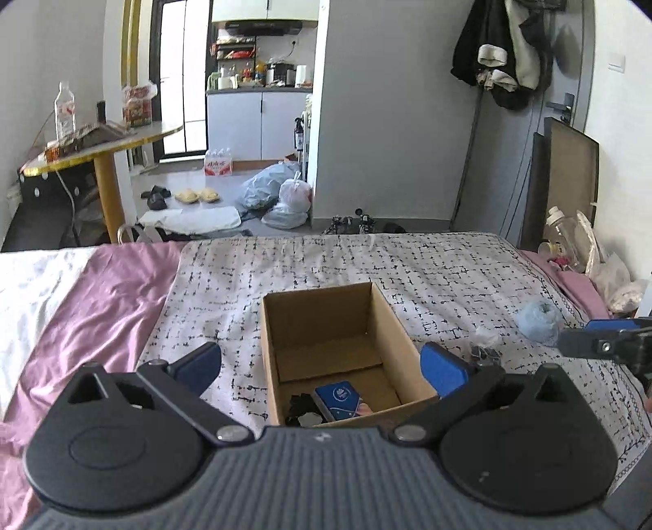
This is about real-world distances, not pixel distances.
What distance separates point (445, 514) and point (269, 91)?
2.81m

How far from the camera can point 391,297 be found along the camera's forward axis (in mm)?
572

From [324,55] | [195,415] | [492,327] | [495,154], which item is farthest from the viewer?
[495,154]

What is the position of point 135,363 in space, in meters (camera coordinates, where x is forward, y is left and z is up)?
(0.390, 0.288, -0.140)

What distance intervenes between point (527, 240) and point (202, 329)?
0.96 m

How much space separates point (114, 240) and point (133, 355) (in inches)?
28.02

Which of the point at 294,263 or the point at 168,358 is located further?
the point at 294,263

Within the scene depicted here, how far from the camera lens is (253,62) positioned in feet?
7.84

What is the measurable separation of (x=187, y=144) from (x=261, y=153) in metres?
0.96

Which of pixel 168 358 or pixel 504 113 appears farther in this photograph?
pixel 504 113

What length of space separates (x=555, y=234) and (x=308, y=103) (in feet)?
5.12

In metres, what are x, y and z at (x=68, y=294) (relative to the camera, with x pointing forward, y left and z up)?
(0.494, 0.559, -0.049)

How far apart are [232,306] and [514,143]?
154.0 cm

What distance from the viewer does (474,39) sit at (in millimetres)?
1032

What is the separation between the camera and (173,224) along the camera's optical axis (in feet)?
5.51

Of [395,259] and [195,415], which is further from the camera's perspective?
[395,259]

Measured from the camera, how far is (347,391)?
0.34 meters

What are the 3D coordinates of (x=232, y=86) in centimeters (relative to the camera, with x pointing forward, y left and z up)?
(222.6, 79.6, 163.4)

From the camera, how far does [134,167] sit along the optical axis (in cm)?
260.1

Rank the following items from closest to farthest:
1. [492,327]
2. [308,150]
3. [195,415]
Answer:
1. [195,415]
2. [492,327]
3. [308,150]

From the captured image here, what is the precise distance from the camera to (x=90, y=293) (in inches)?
20.05

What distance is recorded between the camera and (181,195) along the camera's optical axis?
6.653ft

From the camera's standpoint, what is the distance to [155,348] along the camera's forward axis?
42.5 centimetres
